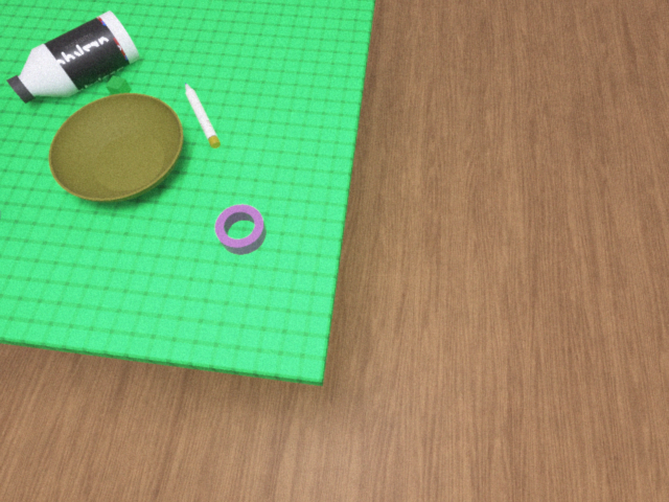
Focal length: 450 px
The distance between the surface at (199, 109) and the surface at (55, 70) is 167 mm.
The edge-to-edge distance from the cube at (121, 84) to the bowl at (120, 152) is 38 mm.
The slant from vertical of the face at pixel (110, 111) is 39°.
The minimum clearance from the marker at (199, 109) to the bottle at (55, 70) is 70 mm.
